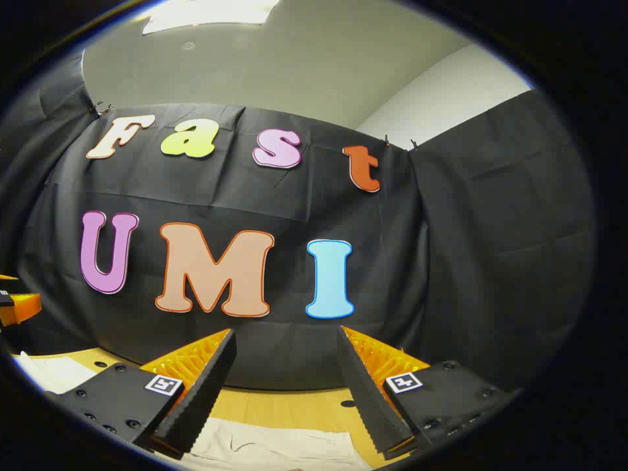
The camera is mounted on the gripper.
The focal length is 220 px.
- Depth reading at the spot at (417, 348)?
- 75.9 centimeters.
- What distance is the spot at (231, 134) from the camera at?
- 75.7 centimeters.
- Work out how much farther the spot at (437, 232) lies from the camera than the spot at (279, 196) does.
- 19.0 centimeters.
- Relative to the camera, is the spot at (195, 114) farther off than the spot at (263, 82)? True or false?
- False.
- What is the distance between the camera and the spot at (176, 182)?
- 63.0 centimeters.
- Length of the straight line joining the spot at (231, 134) and the spot at (417, 348)?
- 137.9 centimeters.
